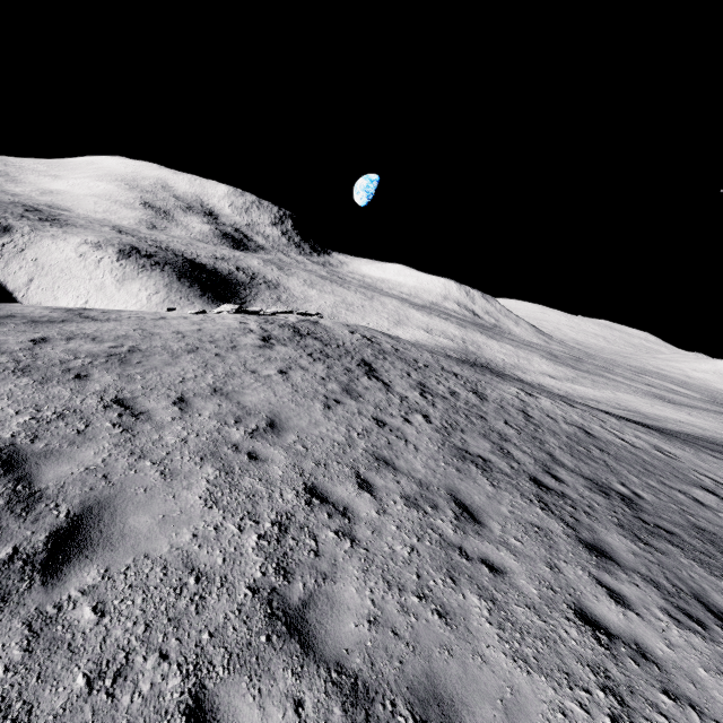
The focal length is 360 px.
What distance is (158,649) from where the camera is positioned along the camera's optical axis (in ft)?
10.0

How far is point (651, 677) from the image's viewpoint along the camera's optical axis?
13.8 ft

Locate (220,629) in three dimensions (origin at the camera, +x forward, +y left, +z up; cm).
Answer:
(335, 130, -248)

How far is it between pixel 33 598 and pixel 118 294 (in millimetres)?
78083

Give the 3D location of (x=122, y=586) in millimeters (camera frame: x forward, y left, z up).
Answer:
(3469, 2293, -2163)

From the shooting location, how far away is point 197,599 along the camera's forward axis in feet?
11.7

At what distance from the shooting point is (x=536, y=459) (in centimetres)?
1030

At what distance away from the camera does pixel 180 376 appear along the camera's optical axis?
344 inches

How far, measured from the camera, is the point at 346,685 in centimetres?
320

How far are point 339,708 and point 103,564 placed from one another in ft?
8.63

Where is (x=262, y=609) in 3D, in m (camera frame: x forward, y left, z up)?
(3.65, 1.00, -2.51)

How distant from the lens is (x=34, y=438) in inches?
202

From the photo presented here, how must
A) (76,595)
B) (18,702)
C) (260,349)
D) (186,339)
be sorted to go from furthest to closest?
(260,349) > (186,339) > (76,595) > (18,702)

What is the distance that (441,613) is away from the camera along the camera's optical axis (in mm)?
4223

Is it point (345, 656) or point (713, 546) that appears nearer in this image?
point (345, 656)

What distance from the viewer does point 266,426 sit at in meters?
7.50

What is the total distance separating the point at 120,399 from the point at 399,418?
263 inches

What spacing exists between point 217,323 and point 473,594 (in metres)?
14.5

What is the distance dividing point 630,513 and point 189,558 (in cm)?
955

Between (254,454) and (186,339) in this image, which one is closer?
(254,454)

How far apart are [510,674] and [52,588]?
4518 millimetres

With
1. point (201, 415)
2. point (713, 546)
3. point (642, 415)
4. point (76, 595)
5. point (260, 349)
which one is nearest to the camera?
point (76, 595)

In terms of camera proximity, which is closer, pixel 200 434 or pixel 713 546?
pixel 200 434
